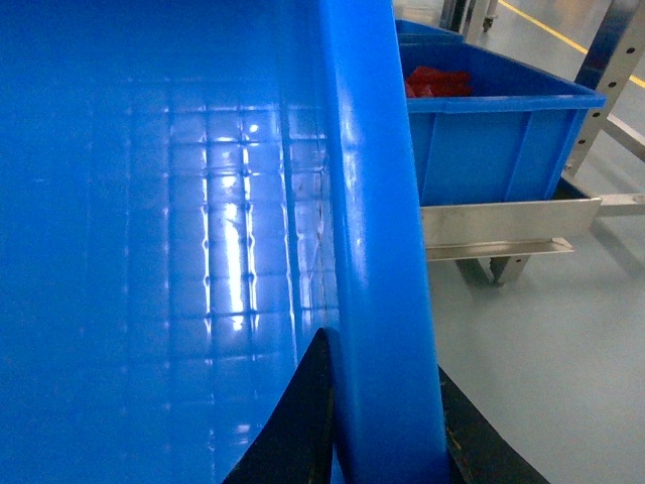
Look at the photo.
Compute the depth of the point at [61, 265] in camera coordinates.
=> 214 millimeters.
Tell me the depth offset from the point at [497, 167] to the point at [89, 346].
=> -404 millimeters.
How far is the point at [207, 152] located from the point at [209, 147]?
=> 3 millimeters.
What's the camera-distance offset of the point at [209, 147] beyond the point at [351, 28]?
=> 151 millimeters.
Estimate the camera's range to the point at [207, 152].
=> 234 millimeters.
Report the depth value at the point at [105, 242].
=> 218 millimeters.
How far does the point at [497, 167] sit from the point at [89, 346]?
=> 579 millimeters.
